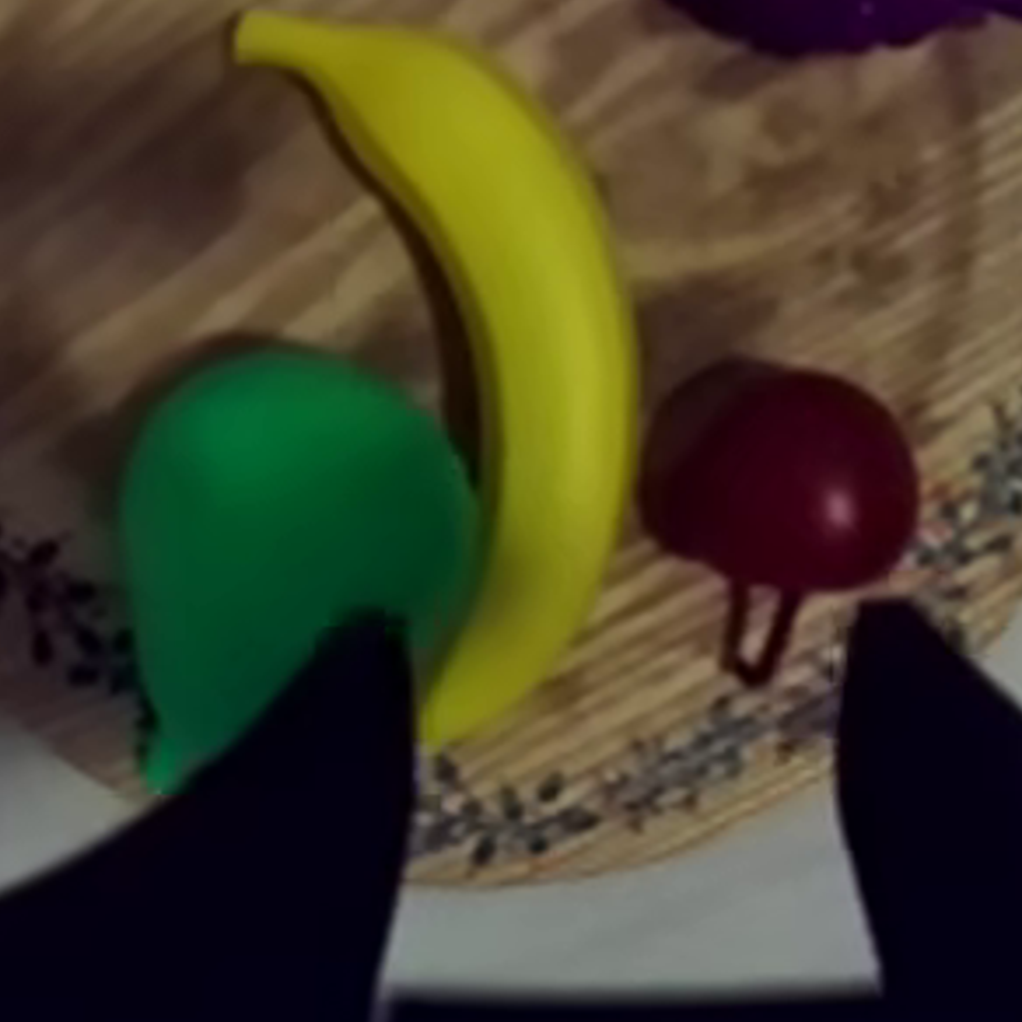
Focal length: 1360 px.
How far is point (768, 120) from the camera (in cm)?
30.8
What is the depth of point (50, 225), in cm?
26.8
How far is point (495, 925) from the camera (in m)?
0.31
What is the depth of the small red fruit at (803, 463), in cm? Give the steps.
Physical span ≈ 5.4 cm
Opposite edges: (690, 563), (877, 399)
Span in pixels = √((877 − 690)² + (563 − 399)²) = 249 px
Distance = focal length × physical span / span in pixels = 1360 × 5.4 / 249 = 29.5 cm
